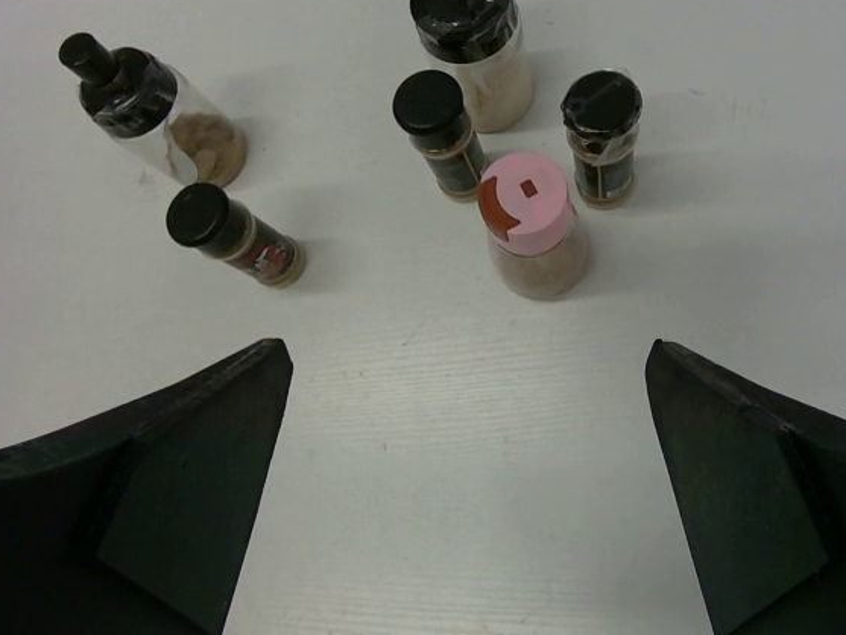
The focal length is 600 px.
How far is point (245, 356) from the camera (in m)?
0.128
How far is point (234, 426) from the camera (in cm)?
11.7
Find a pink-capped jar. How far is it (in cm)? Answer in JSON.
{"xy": [538, 236], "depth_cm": 30.4}
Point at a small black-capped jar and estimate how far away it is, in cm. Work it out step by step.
Location: (427, 107)
Edges: (421, 151), (469, 119)
Size in pixels = √((469 - 421)² + (151 - 119)²) = 58 px
Actual size ≈ 3.4 cm
Distance from the camera = focal length × actual size / size in pixels = 600 × 3.4 / 58 = 35.2 cm
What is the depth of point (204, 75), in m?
0.512
